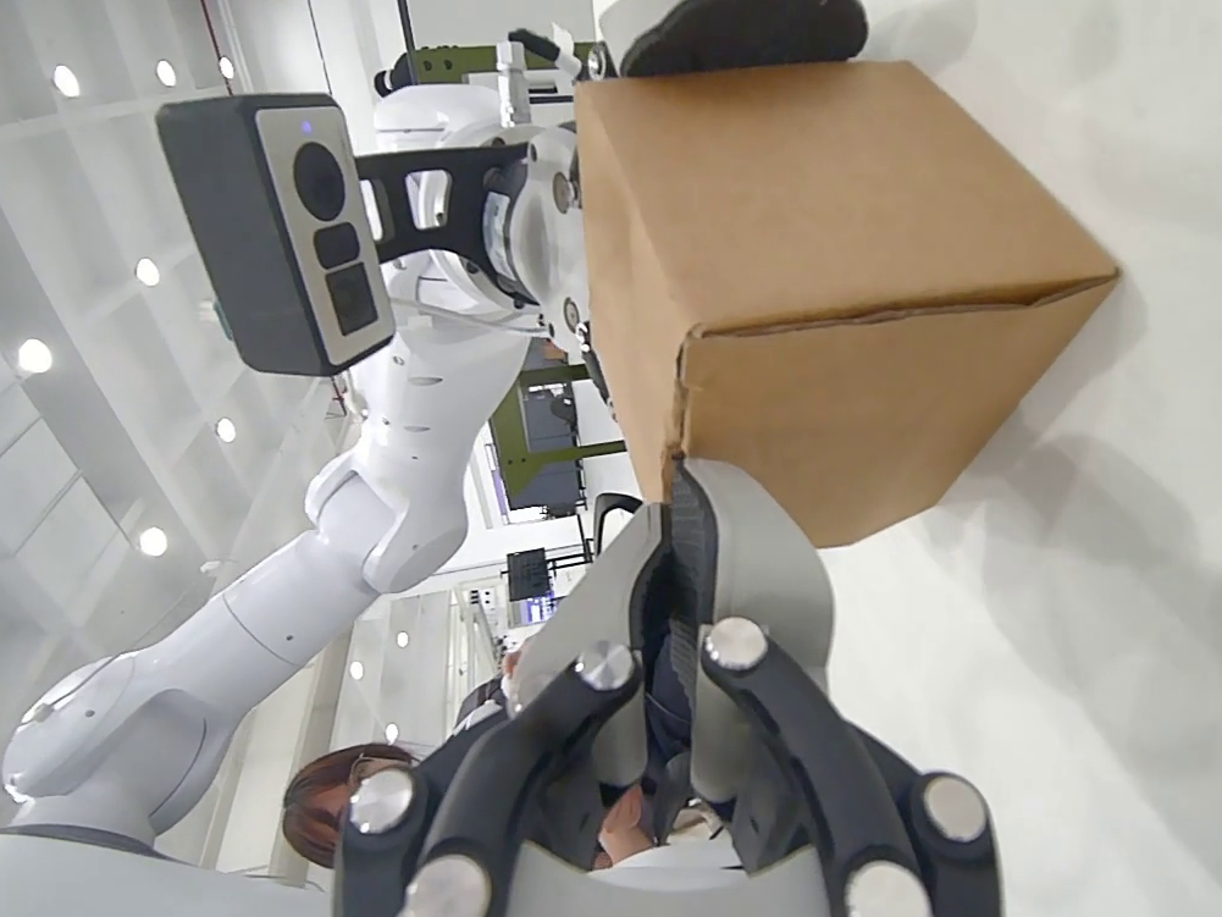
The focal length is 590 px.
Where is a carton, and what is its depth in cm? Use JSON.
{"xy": [834, 248], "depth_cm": 9.5}
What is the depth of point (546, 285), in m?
0.214
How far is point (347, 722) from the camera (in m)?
5.154
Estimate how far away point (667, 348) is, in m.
0.098
